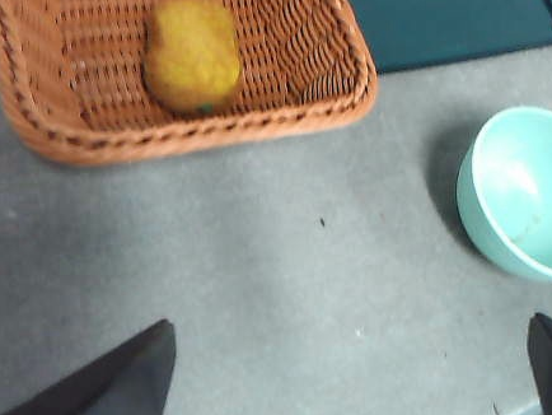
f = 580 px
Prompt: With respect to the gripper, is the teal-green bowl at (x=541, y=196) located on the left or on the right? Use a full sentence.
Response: To line up with the teal-green bowl at (x=541, y=196), the gripper must shift right.

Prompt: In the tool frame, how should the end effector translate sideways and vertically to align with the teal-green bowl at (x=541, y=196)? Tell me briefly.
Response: Move 5.6 inches to the right and 3.4 inches down.

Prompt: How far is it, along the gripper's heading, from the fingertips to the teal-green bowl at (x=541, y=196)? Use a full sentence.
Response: Projected onto the approach axis, the distance from the fingertips to the teal-green bowl at (x=541, y=196) comes to 12.3 inches.

